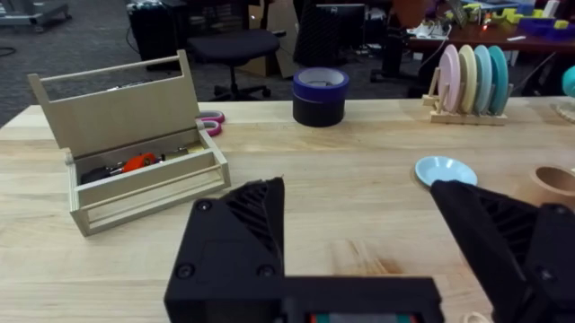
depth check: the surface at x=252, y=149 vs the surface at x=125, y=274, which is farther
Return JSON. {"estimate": "surface at x=252, y=149"}
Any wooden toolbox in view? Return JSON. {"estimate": true}
